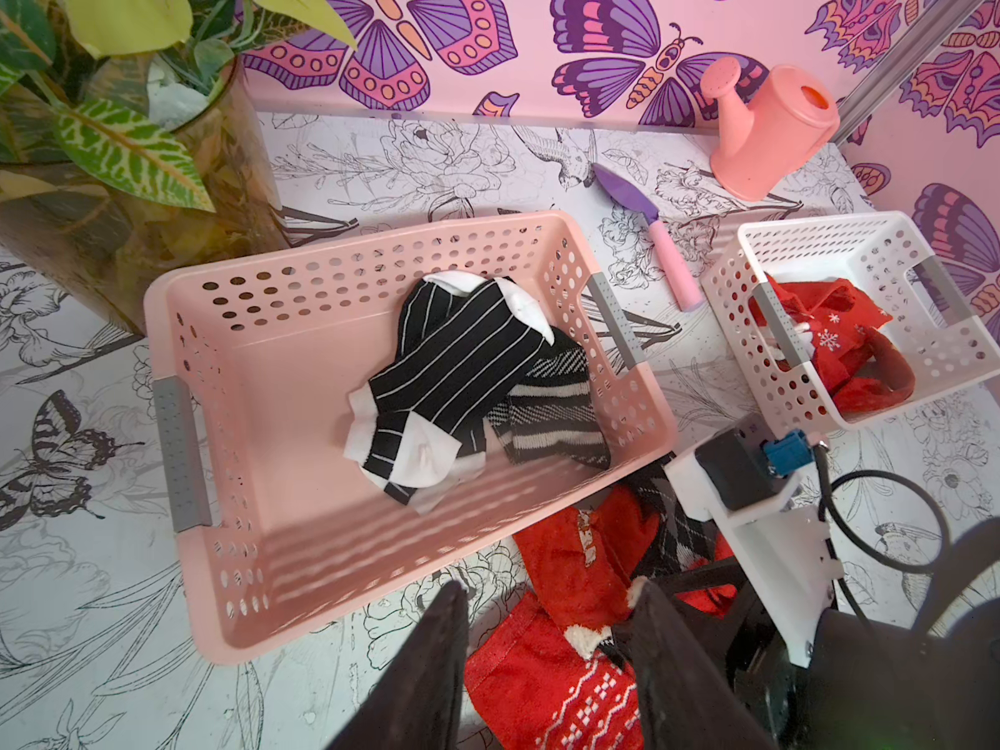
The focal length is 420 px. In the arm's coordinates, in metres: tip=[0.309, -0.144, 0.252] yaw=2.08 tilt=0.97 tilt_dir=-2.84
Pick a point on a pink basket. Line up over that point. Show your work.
Pink basket: at (337, 255)
Where the gripper would land: (456, 600)
Error right in the image: about -0.110 m
Error up in the image: about 0.203 m
Image right, in the arm's axes = (cos(yaw), sin(yaw)) = (cos(2.08), sin(2.08)) = (-0.487, 0.873)
Image up, in the arm's axes = (-sin(yaw), cos(yaw)) = (-0.873, -0.487)
Move = error right * image right + error up * image up = -0.110 * (-0.487, 0.873) + 0.203 * (-0.873, -0.487) = (-0.124, -0.195) m
Target = tip + move = (0.309, -0.144) + (-0.124, -0.195) = (0.185, -0.339) m
Length of the move = sqrt((-0.124)^2 + (-0.195)^2) = 0.231 m
Already lined up (within 0.02 m)? 0.231 >= 0.02, so no
